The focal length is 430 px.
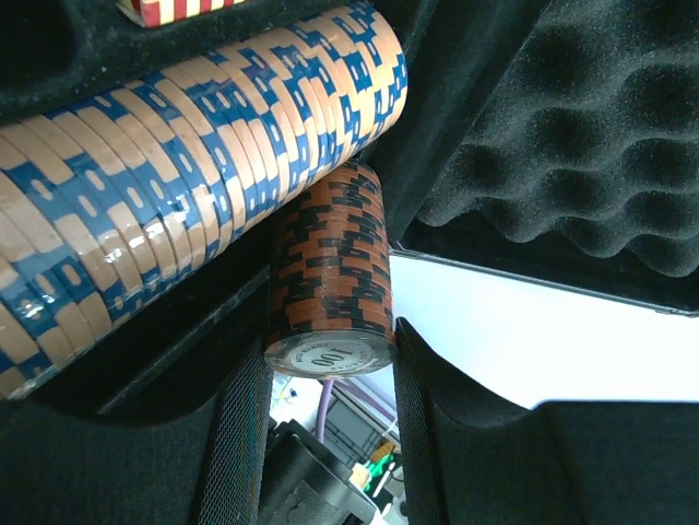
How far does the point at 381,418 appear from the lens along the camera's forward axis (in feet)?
2.12

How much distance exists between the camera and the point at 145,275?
7.1 cm

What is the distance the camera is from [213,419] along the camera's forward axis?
7.1 centimetres

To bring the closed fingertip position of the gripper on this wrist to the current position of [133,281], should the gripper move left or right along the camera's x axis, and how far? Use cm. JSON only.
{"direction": "left", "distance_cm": 2.9}

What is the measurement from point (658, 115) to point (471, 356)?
0.45 m

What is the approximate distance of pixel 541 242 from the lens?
8.77 inches

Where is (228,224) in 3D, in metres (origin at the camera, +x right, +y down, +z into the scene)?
(-0.024, -0.008, 0.082)

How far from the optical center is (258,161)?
0.08 metres

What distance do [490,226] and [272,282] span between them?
12.9cm

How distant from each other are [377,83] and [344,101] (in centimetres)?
1.4

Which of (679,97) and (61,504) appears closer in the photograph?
(61,504)

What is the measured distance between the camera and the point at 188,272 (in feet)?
0.27

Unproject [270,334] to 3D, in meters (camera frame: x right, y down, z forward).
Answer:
(-0.023, 0.018, 0.119)

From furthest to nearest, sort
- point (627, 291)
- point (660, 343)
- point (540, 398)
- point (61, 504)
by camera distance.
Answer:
point (540, 398) → point (660, 343) → point (627, 291) → point (61, 504)

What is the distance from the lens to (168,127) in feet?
0.23

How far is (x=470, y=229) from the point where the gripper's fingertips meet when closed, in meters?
0.10

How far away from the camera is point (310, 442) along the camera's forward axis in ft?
0.96

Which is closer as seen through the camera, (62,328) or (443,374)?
(62,328)

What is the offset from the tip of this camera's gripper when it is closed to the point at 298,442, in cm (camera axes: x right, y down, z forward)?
(-3.0, 9.8, 13.5)

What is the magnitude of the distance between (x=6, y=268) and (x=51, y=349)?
0.046 feet

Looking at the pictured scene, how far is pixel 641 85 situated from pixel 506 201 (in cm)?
6.8

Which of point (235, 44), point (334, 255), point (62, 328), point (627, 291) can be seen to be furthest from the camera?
point (627, 291)

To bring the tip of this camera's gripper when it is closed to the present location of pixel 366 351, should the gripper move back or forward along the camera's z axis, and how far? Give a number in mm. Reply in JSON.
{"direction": "back", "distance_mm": 23}

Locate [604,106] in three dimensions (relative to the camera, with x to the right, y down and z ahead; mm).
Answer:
(95, -61, 159)

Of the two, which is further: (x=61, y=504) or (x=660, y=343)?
(x=660, y=343)

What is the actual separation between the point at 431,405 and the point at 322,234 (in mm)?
67

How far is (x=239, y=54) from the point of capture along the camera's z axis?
8.2 centimetres
